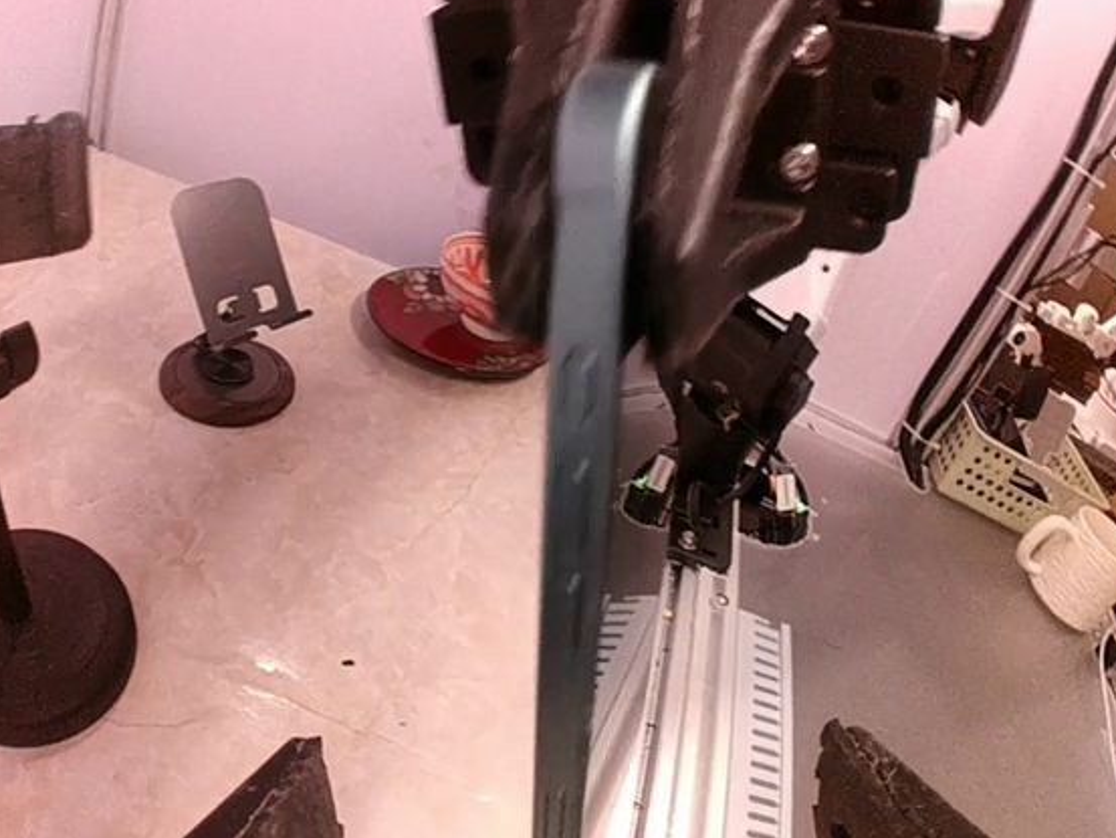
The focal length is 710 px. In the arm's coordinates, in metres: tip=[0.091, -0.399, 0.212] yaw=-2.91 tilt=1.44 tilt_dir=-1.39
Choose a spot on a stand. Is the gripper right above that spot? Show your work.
Stand: pixel (25, 616)
Where the gripper would land: (576, 773)
Gap right in the picture ≈ -0.184 m
Gap up in the picture ≈ 0.102 m
Picture right, in the arm's axes = (cos(yaw), sin(yaw)) = (cos(-2.91), sin(-2.91)) = (-0.973, -0.230)
Picture up, in the arm's axes = (-sin(yaw), cos(yaw)) = (0.230, -0.973)
Move = gap right * picture right + gap up * picture up = -0.184 * (-0.973, -0.230) + 0.102 * (0.230, -0.973) = (0.202, -0.057) m
Goal = tip + move = (0.091, -0.399) + (0.202, -0.057) = (0.293, -0.456) m
Distance to move = sqrt(0.202^2 + (-0.057)^2) = 0.210 m
Lined up (within 0.02 m)? 0.210 >= 0.02, so no
